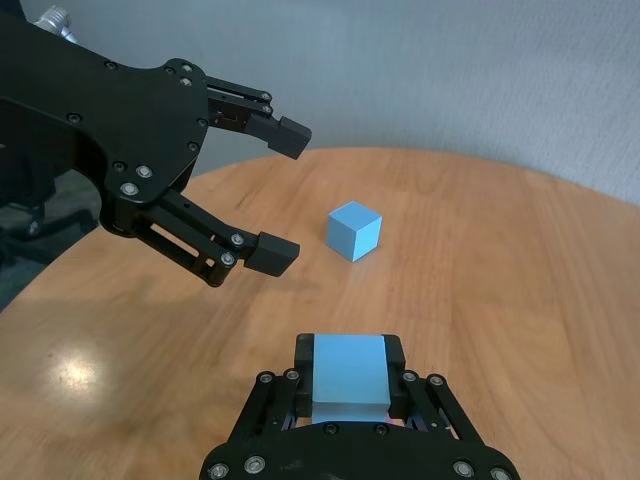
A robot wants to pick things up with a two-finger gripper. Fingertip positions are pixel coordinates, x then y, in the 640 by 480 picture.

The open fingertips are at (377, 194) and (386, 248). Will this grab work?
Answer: No

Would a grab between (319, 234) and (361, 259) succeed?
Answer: Yes

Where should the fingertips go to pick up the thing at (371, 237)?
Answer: [[315, 249], [383, 228]]

